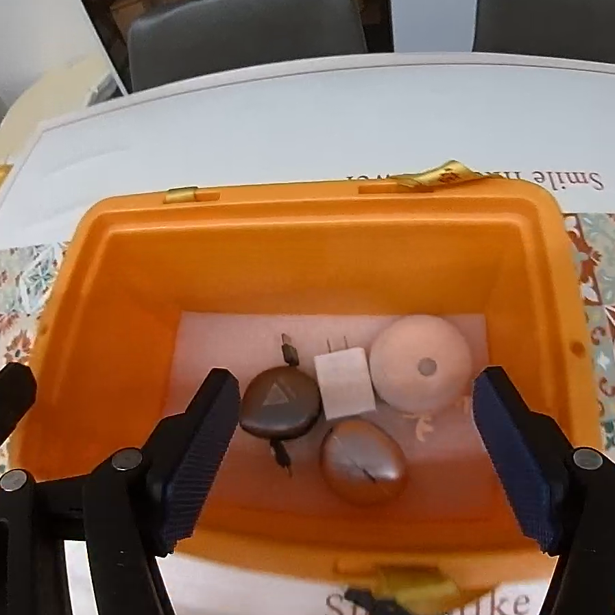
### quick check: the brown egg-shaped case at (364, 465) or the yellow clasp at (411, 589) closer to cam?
The yellow clasp.

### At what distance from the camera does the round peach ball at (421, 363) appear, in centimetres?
Around 27.1 cm.

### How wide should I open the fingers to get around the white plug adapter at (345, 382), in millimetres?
Around 36 mm.

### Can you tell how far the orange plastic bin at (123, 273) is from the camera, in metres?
Around 0.264 m.

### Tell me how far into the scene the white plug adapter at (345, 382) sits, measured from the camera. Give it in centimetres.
Around 28.2 cm.

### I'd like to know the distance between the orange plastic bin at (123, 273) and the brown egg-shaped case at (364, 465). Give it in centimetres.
Around 20.8 cm.

